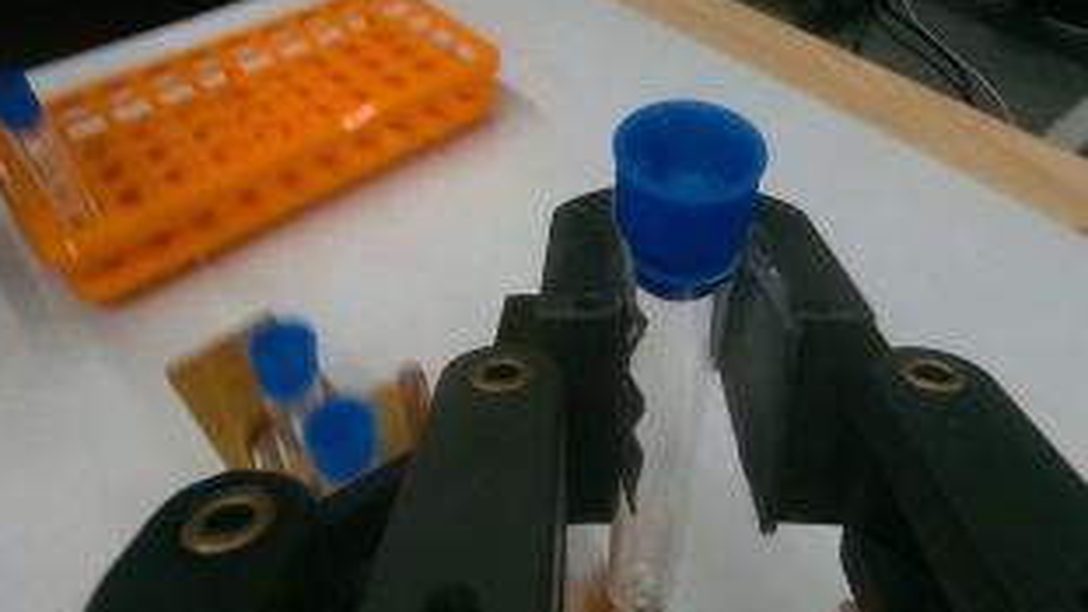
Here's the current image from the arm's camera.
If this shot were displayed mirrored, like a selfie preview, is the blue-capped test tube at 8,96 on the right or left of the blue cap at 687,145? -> right
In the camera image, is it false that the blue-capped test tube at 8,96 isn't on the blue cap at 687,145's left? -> yes
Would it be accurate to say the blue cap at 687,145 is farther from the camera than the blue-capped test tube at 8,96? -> no
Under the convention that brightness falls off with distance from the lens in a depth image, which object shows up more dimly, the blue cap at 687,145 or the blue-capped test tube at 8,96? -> the blue-capped test tube
